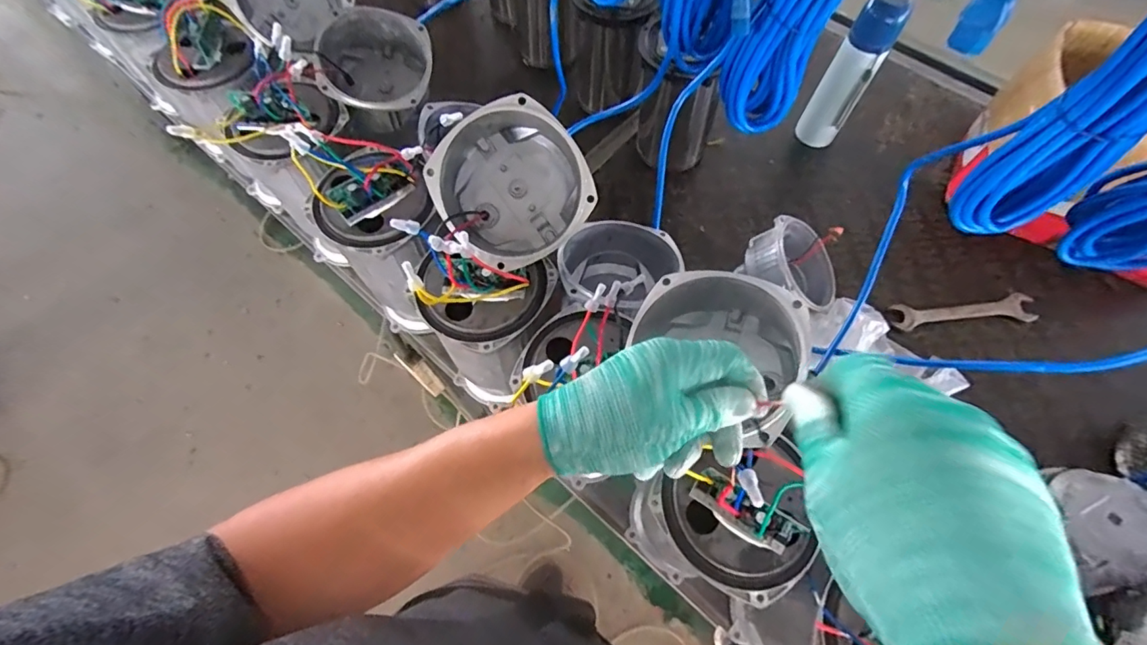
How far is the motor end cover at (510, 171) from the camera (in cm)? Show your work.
Endpoints: (453, 126), (567, 239)
Actual size ≈ 15.2 cm
Apparent size = √((567 − 453)² + (239 − 126)²) = 161 px
Focal length ≈ 480 px
Distance from the camera = focal length × actual size / apparent size = 480 × 15.2 / 161 = 45.3 cm
